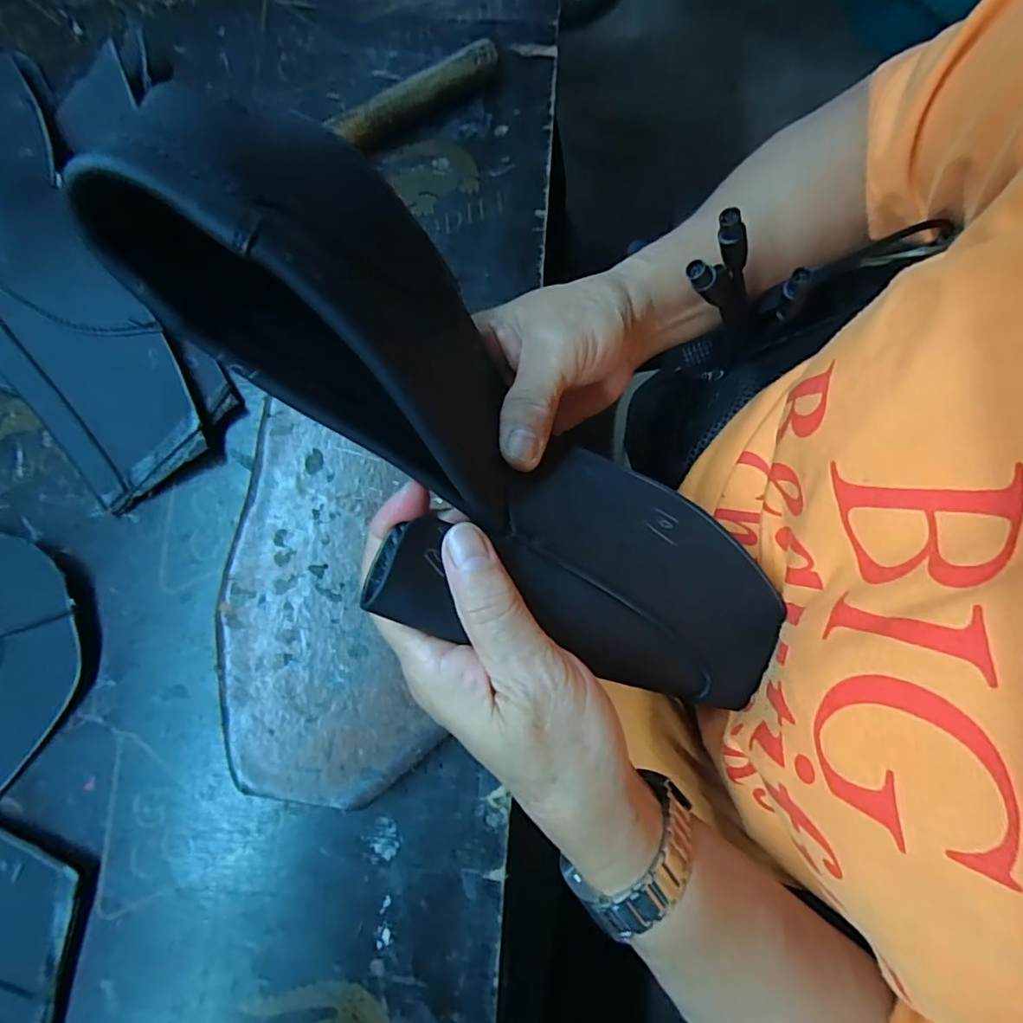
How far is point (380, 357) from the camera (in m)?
0.17
